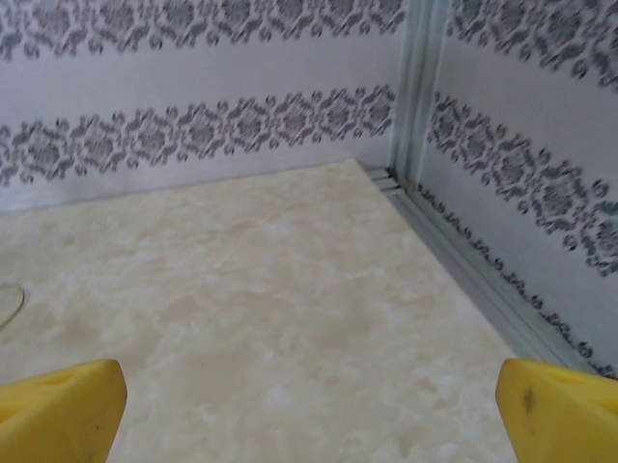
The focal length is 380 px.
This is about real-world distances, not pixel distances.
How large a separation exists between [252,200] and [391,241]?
0.179 meters

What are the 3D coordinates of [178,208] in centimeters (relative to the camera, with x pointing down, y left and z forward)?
(-3.3, 16.0, 46.2)

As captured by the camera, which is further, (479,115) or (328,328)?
(479,115)

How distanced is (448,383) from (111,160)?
17.23 inches

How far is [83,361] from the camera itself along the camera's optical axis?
11.65 inches

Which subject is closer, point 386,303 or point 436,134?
point 386,303

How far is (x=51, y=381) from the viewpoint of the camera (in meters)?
0.078

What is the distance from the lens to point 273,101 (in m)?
0.475

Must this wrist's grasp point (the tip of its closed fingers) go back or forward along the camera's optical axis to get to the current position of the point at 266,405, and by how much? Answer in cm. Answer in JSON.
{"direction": "forward", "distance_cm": 17.3}

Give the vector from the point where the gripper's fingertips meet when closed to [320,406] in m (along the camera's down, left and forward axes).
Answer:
(0.085, -0.007, 0.172)

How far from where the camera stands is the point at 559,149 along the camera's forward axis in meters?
0.325

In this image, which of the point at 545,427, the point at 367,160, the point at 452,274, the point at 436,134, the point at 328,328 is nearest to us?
the point at 545,427

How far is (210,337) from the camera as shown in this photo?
31.3cm

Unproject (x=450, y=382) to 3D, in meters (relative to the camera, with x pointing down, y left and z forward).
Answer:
(0.108, -0.104, 0.278)

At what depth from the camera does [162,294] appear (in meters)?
0.350

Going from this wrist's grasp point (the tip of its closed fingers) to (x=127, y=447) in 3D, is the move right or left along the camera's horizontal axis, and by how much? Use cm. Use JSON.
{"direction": "left", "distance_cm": 11.9}

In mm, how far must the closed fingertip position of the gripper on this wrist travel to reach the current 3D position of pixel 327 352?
215

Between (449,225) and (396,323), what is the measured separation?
21.2cm

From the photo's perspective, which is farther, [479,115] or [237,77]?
[237,77]

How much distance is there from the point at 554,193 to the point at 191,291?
1.122ft

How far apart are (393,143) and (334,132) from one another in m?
0.094

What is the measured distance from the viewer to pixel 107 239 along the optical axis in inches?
16.37

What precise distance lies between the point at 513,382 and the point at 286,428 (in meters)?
0.201

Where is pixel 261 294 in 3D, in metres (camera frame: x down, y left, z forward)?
(0.054, 0.044, 0.350)

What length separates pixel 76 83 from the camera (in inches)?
15.90

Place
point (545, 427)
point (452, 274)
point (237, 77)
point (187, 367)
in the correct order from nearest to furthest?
1. point (545, 427)
2. point (187, 367)
3. point (452, 274)
4. point (237, 77)

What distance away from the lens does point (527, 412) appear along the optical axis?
0.083m
